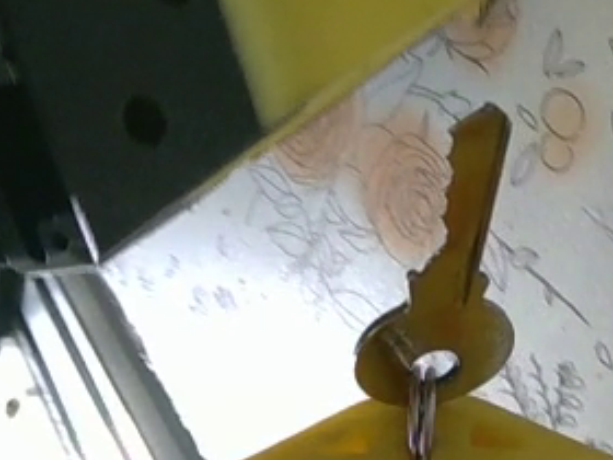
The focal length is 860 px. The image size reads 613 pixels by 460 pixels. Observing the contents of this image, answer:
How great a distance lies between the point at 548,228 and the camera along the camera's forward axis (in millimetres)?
140

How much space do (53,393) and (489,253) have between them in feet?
0.836

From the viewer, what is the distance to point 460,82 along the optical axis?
0.504 ft

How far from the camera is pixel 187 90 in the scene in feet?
0.300

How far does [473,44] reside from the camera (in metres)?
0.150

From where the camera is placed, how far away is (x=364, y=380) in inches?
3.53

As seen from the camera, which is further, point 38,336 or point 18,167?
point 38,336

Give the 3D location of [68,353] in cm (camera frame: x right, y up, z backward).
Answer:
(-8.9, -4.6, -34.6)

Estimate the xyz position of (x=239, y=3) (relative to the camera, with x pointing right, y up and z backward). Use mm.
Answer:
(-7, 22, -84)

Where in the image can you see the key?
(456, 237)

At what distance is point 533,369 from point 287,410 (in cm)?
8.3

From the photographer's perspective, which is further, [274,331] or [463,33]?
[274,331]

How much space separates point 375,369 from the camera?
8.9cm

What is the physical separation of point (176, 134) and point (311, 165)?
0.103 m

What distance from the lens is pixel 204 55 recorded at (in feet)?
0.291

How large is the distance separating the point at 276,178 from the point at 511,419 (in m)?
0.132

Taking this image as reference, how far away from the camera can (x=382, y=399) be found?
8.9cm

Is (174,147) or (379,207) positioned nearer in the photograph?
(174,147)
